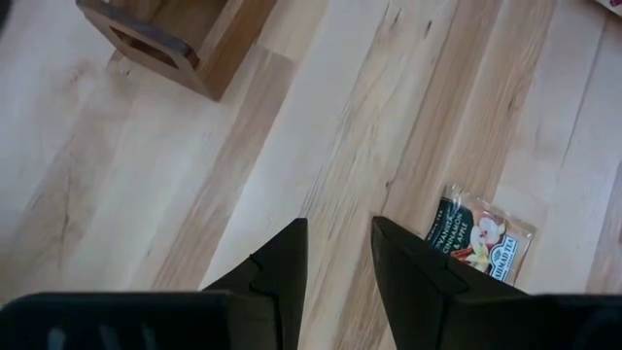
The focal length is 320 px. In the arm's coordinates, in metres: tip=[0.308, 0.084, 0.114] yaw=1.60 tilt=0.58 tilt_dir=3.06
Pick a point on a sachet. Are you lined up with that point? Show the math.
Sachet: at (476, 234)
Spot straight below the gripper: (316, 242)
Error right in the image: about 0.117 m
Error up in the image: about 0.005 m
Image right, in the arm's axes = (cos(yaw), sin(yaw)) = (cos(1.60), sin(1.60)) = (-0.029, 1.000)
Image up, in the arm's axes = (-sin(yaw), cos(yaw)) = (-1.000, -0.029)
Move = error right * image right + error up * image up = 0.117 * (-0.029, 1.000) + 0.005 * (-1.000, -0.029) = (-0.008, 0.117) m
Target = tip + move = (0.308, 0.084) + (-0.008, 0.117) = (0.300, 0.201) m
Distance to move = sqrt((-0.008)^2 + 0.117^2) = 0.117 m
Lined up (within 0.02 m)? 0.117 >= 0.02, so no
